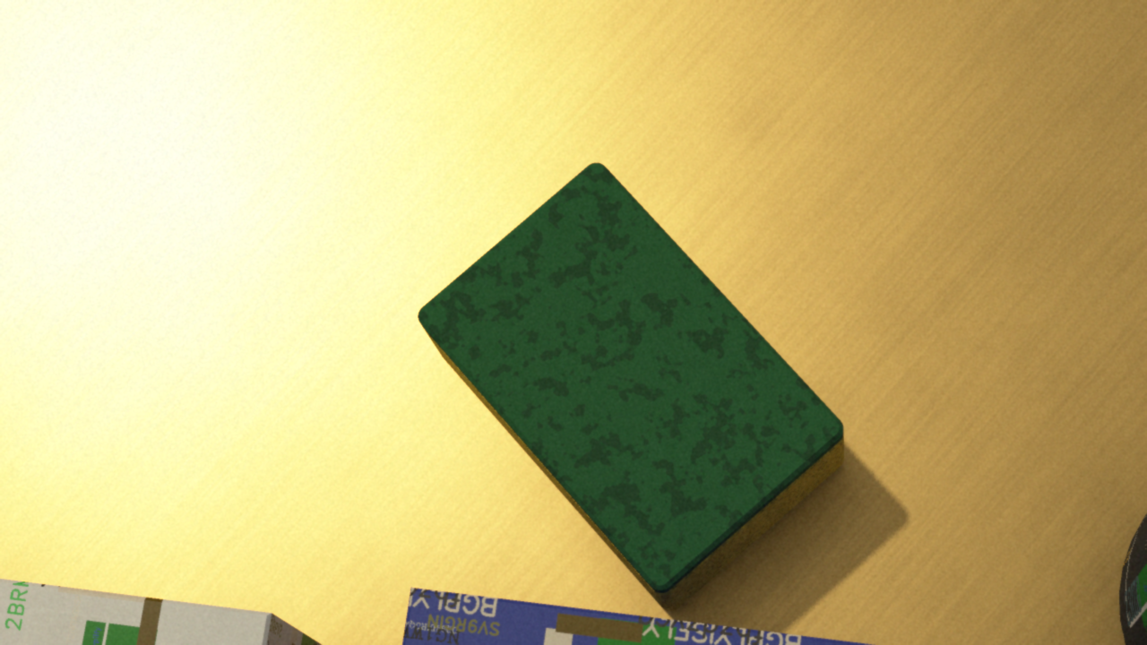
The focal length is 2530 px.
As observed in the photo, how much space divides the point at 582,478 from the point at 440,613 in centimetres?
6.1

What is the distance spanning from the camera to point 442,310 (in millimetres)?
593

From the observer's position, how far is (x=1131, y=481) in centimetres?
60.3

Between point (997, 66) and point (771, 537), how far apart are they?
0.132 metres

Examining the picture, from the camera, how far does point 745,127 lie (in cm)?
63.5

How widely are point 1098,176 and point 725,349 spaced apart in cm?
11.0

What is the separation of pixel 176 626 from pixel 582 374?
10.9 cm

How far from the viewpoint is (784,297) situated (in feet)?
2.044

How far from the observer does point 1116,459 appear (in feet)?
1.983

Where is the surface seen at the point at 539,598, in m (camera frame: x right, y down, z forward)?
(-0.008, 0.067, 0.611)

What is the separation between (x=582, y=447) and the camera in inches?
22.89

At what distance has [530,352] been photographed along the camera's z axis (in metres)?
0.588

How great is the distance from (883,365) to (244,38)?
0.186 m

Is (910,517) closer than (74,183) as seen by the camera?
Yes

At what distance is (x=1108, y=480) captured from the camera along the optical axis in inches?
23.75

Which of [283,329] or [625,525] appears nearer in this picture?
[625,525]

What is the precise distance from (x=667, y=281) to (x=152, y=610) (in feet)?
0.458

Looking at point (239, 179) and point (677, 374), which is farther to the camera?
point (239, 179)

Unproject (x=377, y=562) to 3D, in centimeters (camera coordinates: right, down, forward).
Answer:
(-4.8, 5.8, 61.7)

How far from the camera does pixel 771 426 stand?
1.896 ft

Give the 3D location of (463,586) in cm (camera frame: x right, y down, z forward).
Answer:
(-2.7, 6.4, 61.3)
